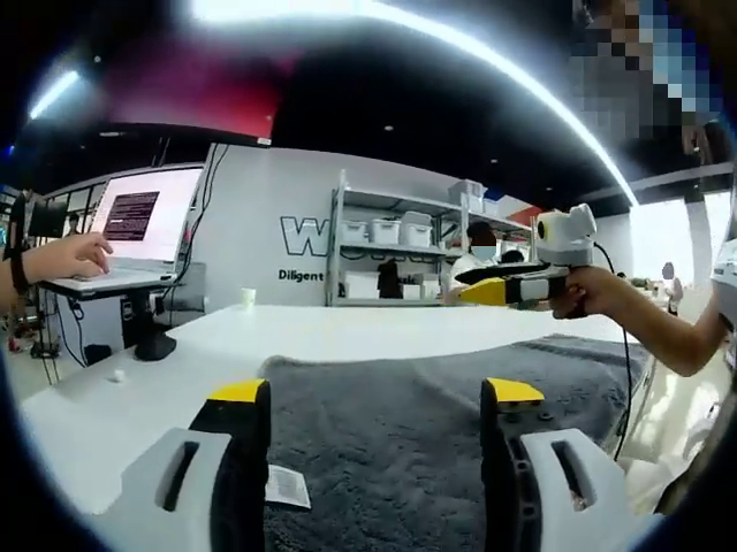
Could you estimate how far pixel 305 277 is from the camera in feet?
9.41

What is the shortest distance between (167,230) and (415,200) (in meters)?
2.65

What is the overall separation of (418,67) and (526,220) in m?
4.00

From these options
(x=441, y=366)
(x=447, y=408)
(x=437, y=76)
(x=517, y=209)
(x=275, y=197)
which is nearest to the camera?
(x=447, y=408)

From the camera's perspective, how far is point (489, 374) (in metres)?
0.32

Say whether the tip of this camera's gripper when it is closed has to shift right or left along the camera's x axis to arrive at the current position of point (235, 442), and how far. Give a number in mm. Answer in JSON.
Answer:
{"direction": "left", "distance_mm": 42}

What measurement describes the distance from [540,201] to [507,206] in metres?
0.94

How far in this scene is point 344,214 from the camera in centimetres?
297.8

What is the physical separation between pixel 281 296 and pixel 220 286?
745mm

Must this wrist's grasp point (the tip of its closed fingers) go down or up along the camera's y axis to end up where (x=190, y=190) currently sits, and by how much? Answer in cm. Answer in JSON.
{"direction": "up", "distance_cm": 22.5}

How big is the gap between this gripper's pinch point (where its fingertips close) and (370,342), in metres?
0.43

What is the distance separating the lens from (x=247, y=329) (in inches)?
22.60

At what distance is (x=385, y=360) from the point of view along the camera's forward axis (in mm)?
391

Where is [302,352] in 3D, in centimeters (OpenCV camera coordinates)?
(-13.2, 14.5, 43.0)

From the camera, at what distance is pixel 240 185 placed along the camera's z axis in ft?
7.89

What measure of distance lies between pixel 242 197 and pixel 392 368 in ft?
9.09

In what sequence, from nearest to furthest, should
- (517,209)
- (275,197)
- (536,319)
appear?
(536,319) → (275,197) → (517,209)

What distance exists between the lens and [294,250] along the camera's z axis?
282.1 centimetres

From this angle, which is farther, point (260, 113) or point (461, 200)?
point (461, 200)

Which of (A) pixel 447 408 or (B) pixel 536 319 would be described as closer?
(A) pixel 447 408

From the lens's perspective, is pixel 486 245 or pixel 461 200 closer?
pixel 486 245

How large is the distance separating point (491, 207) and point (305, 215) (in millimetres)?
2608

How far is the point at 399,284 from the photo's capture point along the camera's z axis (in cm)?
291.0

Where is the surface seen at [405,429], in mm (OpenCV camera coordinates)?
(30, 140, 189)

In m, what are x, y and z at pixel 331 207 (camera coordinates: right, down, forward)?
(-0.530, -0.850, 2.993)

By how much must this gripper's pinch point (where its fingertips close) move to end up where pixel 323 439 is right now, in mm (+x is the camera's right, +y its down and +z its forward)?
(-39, 87, 44)

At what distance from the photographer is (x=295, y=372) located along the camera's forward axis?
0.31m
